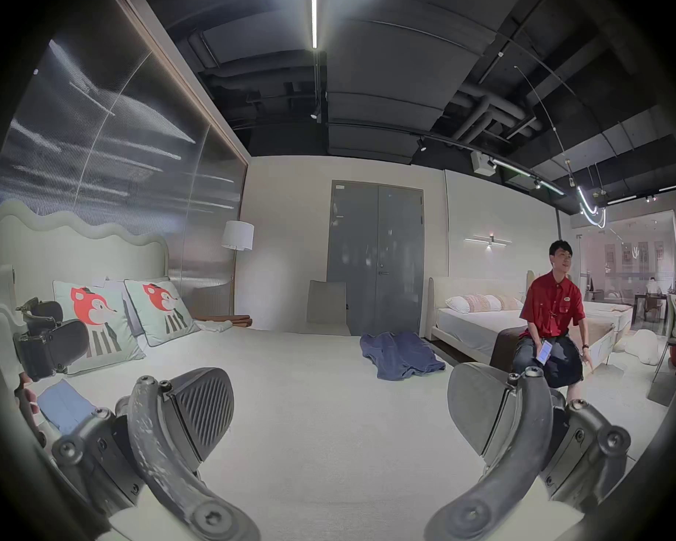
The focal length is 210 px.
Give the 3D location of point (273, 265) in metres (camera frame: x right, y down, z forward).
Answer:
(-0.906, -0.076, 2.854)

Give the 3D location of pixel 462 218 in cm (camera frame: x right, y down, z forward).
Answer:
(203.5, -85.2, 298.4)

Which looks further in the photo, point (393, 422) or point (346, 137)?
point (346, 137)

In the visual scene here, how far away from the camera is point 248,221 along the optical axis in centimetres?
287.6

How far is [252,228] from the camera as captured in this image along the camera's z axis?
2.251 m

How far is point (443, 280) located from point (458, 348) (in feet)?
3.634

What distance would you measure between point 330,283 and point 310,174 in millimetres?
1846

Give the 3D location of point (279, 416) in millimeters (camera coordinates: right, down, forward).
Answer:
(-164, 403, 475)

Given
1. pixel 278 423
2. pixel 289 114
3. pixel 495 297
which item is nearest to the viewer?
pixel 278 423

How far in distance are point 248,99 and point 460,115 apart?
136.57 inches

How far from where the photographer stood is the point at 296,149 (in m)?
2.953

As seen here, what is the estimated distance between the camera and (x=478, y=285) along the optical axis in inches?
109.07

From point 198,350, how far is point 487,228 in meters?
4.076

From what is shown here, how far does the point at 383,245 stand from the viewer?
2963 mm

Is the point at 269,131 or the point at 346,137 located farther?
the point at 269,131

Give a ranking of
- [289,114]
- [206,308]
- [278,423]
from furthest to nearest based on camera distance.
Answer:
[289,114]
[206,308]
[278,423]

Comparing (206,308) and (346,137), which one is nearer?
(206,308)

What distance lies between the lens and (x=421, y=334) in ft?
9.708

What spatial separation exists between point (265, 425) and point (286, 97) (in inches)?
149.65

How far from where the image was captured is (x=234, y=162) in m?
2.499

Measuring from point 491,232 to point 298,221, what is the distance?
3260 mm

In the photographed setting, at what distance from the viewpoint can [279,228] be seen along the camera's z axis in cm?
289.1

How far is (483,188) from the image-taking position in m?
3.021
